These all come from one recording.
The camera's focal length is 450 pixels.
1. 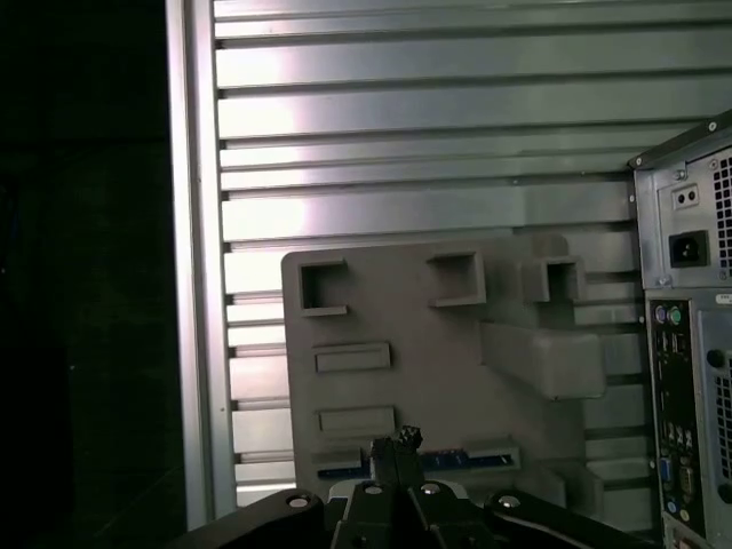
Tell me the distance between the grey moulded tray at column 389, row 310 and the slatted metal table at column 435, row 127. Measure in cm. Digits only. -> 15
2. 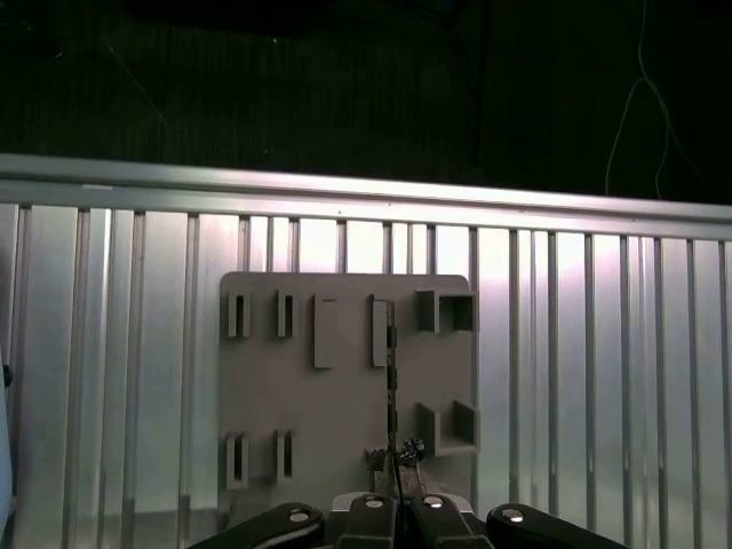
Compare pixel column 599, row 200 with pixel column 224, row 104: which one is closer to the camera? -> pixel column 599, row 200
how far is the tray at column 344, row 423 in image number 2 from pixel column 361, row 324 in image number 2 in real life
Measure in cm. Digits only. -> 8
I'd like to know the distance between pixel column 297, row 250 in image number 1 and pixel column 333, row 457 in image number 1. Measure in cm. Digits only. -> 15
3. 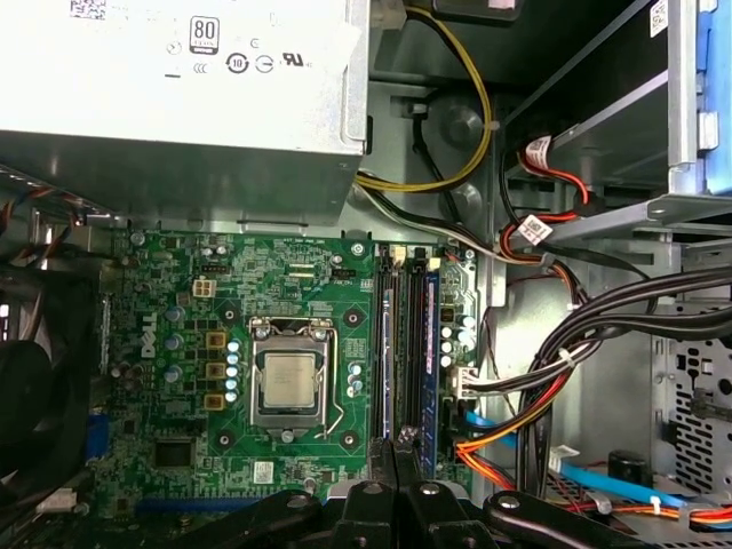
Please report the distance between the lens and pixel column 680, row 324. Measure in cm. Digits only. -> 21
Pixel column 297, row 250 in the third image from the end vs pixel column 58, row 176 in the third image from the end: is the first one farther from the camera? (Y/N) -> N
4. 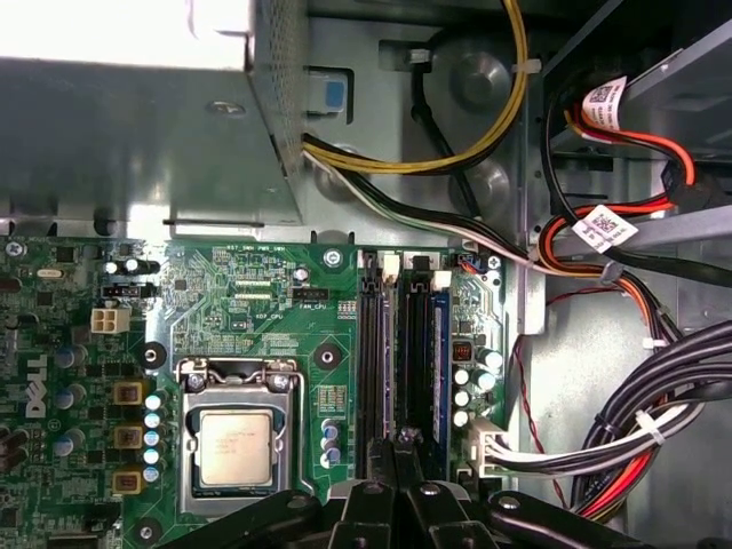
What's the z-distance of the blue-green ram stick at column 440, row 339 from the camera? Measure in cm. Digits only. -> 19
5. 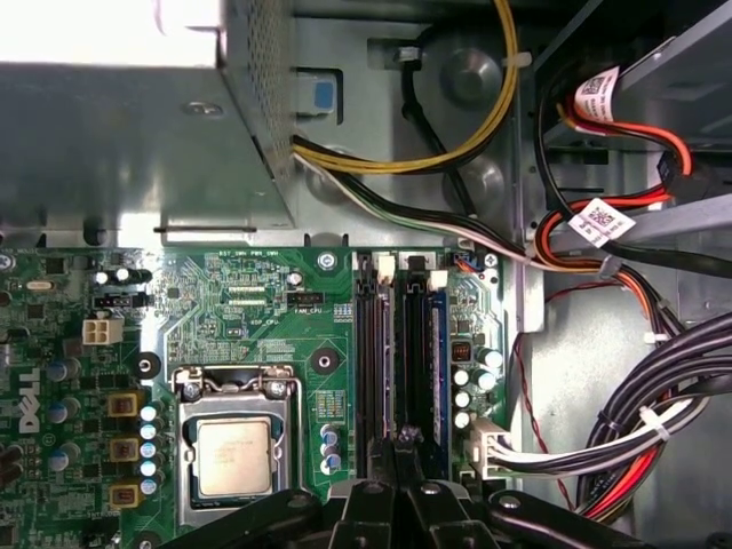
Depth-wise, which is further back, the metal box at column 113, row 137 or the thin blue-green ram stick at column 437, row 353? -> thin blue-green ram stick
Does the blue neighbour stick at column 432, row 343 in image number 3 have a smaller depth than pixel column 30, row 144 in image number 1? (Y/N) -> Y
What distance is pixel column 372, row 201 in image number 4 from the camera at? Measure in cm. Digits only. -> 19
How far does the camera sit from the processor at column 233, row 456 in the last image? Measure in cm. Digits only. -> 19
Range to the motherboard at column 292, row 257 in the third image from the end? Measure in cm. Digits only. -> 28
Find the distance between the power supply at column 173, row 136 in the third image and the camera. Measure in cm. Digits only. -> 14
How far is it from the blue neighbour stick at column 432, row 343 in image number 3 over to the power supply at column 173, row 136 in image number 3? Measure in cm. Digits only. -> 18
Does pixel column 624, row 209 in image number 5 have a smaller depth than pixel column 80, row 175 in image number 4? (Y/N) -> N
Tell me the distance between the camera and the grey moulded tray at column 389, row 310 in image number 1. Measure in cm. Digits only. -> 34
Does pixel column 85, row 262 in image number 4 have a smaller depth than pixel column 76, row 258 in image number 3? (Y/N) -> Y
